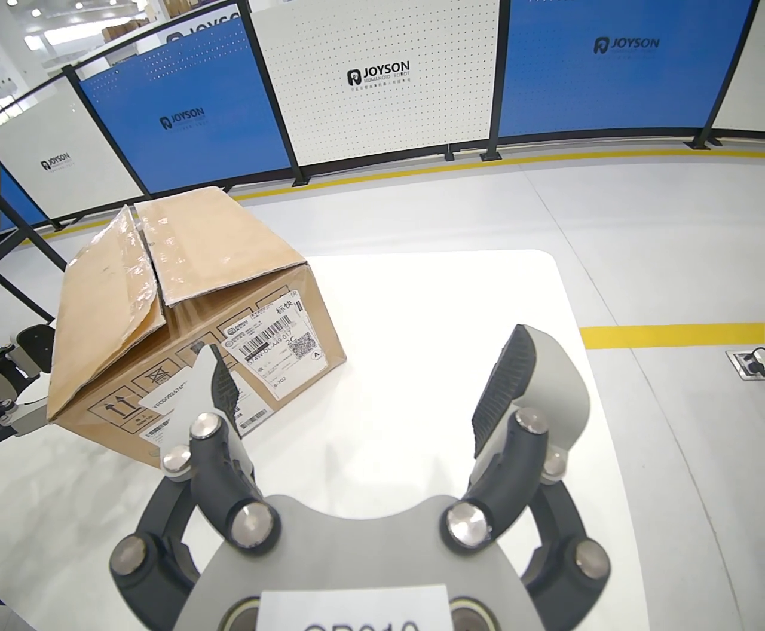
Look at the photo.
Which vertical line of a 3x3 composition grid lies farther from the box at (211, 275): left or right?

right

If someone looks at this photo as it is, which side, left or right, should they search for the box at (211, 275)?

left

